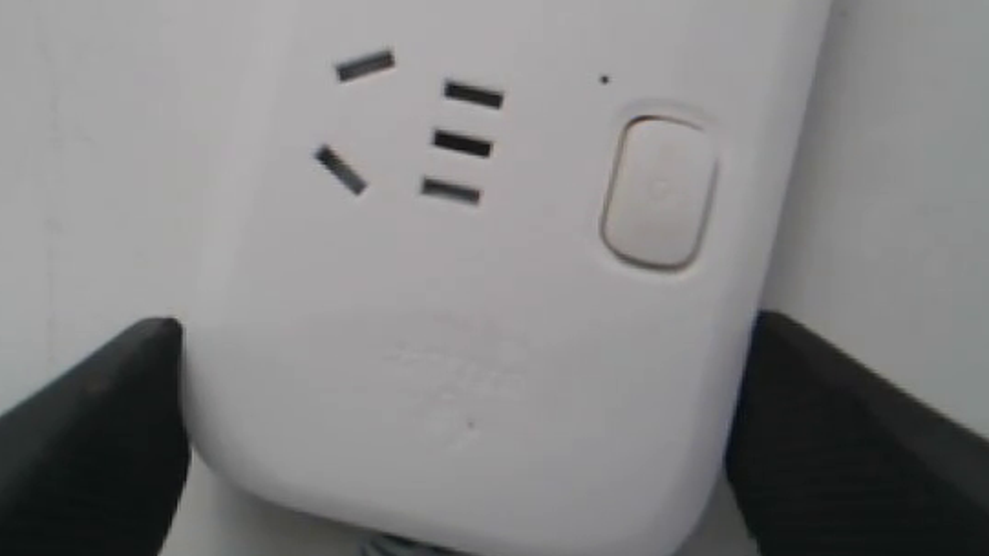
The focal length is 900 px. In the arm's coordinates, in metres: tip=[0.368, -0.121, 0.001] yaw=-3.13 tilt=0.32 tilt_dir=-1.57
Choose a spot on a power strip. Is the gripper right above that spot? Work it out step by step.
Power strip: pixel (494, 291)
Going straight down, the gripper lands at: (464, 417)
Gap right in the picture ≈ 0.003 m
Gap up in the picture ≈ 0.019 m
Picture right, in the arm's axes = (cos(yaw), sin(yaw)) = (cos(-3.13), sin(-3.13)) = (-1.000, -0.012)
Picture up, in the arm's axes = (-sin(yaw), cos(yaw)) = (0.012, -1.000)
Move = gap right × picture right + gap up × picture up = 0.003 × (-1.000, -0.012) + 0.019 × (0.012, -1.000) = (-0.003, -0.019) m
New position = tip + move = (0.368, -0.121) + (-0.003, -0.019) = (0.365, -0.140) m
Distance to move = √((-0.003)² + (-0.019)²) = 0.019 m
Lined up (within 0.02 m)? 0.019 < 0.02, so yes
